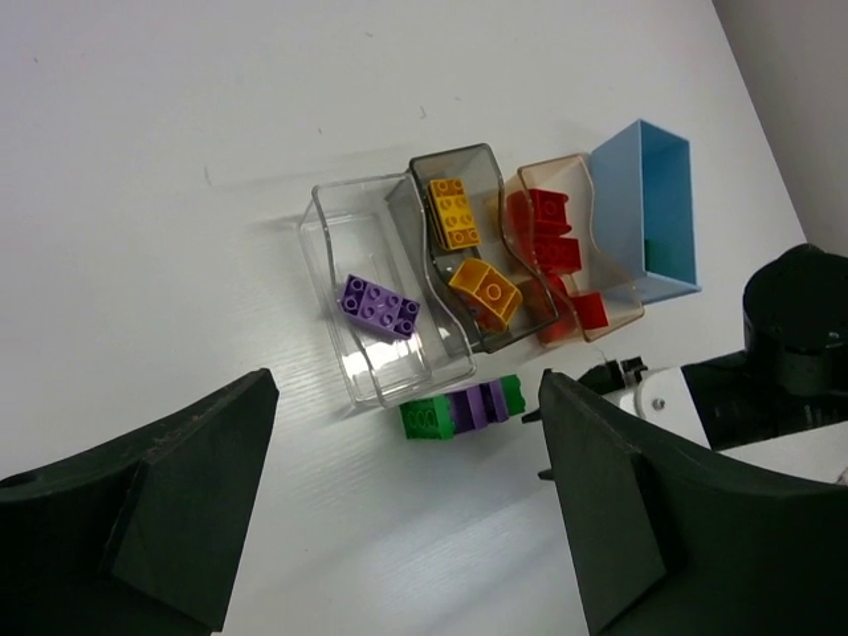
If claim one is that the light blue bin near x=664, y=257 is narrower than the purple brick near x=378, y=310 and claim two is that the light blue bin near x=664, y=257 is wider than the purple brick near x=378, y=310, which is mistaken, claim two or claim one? claim one
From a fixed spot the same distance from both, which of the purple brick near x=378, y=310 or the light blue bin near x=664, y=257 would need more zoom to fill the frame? the purple brick
